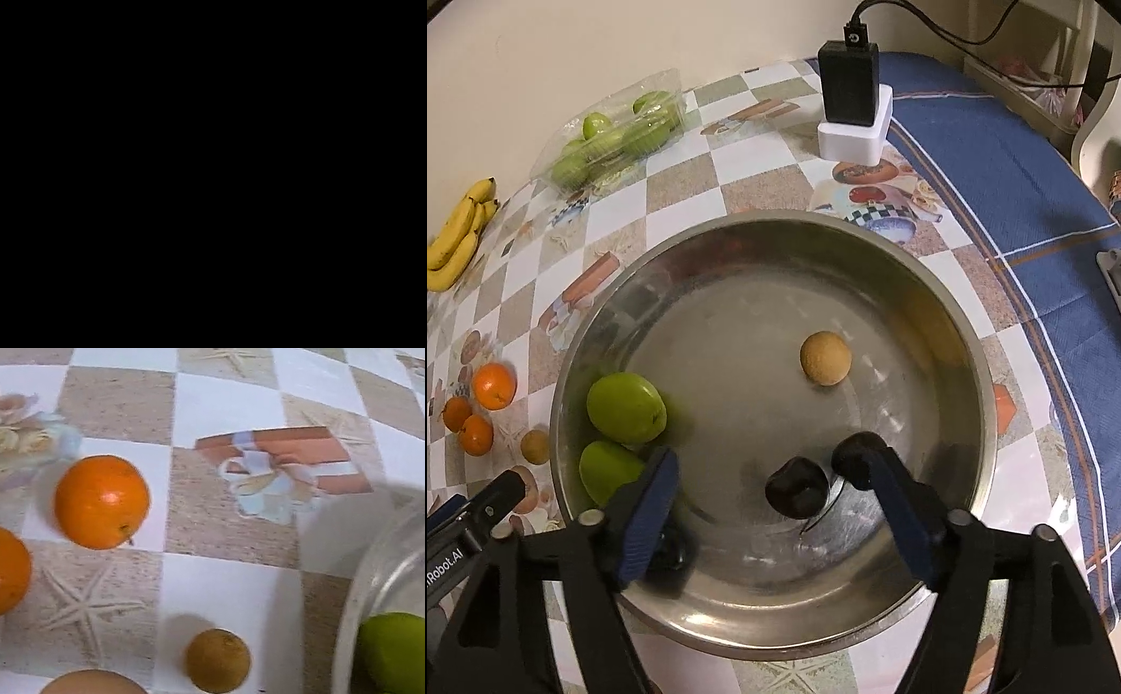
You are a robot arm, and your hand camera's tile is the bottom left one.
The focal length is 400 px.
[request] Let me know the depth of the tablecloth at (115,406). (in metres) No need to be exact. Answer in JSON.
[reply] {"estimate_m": 0.22}
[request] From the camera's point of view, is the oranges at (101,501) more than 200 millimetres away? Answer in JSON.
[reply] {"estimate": false}
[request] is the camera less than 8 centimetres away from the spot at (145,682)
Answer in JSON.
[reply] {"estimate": false}
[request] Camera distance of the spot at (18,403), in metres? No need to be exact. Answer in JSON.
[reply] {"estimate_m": 0.21}
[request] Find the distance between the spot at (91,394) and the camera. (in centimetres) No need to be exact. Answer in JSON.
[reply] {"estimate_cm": 22}
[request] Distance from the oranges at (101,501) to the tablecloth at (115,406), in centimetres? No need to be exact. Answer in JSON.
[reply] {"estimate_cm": 9}
